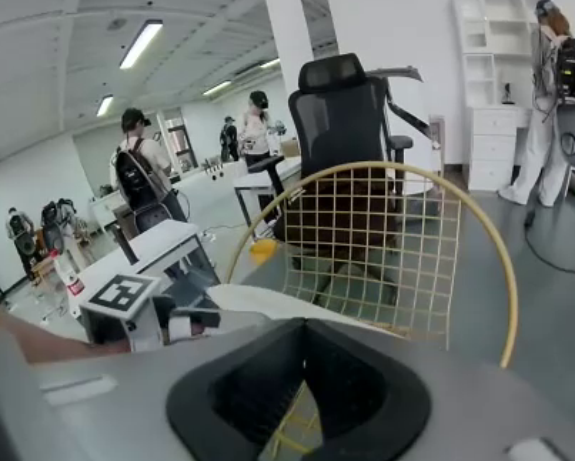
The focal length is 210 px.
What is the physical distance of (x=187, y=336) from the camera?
0.581 ft

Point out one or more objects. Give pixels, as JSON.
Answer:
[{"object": "black mesh-backed office chair", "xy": [338, 110]}]

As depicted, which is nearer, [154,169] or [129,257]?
[129,257]

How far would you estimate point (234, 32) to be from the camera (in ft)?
8.85

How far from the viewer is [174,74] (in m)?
3.71

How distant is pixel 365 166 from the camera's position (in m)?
0.42

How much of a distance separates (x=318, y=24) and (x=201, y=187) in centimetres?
366.9

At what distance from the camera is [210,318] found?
192 mm

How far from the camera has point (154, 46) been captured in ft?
7.74

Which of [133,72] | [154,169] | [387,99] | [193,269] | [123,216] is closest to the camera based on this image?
[387,99]

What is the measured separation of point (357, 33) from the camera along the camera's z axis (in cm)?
175.5

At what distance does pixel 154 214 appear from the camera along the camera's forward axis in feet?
5.78

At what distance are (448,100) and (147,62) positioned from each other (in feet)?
14.83

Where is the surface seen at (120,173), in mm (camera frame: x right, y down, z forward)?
(-1373, -442, 1508)

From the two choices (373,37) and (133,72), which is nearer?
(373,37)

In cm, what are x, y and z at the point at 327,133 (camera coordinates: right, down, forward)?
(20.4, -50.6, 104.4)

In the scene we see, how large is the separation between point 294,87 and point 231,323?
1979 millimetres

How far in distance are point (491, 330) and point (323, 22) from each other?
4563mm
